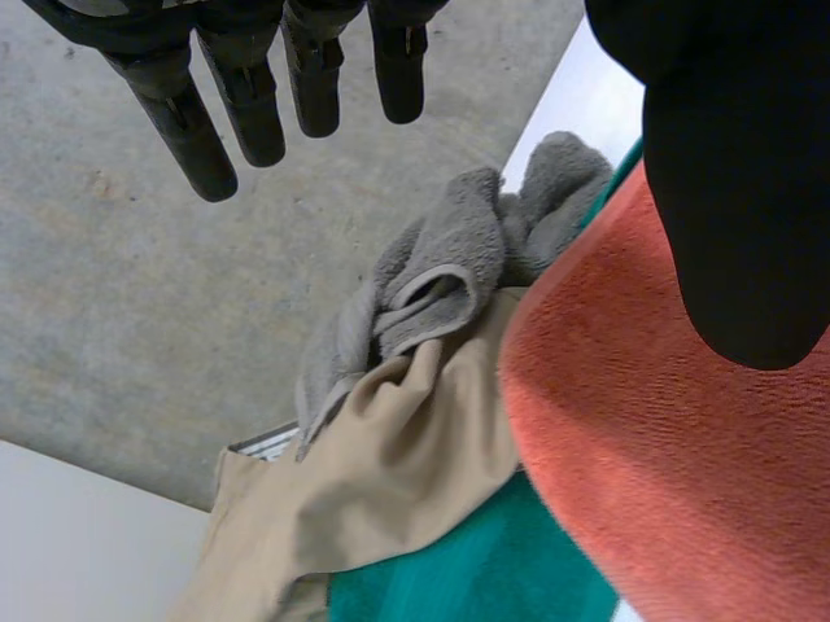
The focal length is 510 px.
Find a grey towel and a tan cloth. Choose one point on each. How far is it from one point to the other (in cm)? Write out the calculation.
Grey towel: at (483, 240), depth ≈ 29.6 cm
Tan cloth: at (416, 450), depth ≈ 25.1 cm
Difference in the image plane ≈ 11.7 cm
Depth difference = 29.6 − 25.1 = 4.5 cm
Distance = √(difference in the image plane² + depth difference²) = √(11.7² + 4.5²) = 12.5 cm
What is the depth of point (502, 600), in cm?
22.8
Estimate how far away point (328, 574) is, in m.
0.265
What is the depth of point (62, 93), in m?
0.546
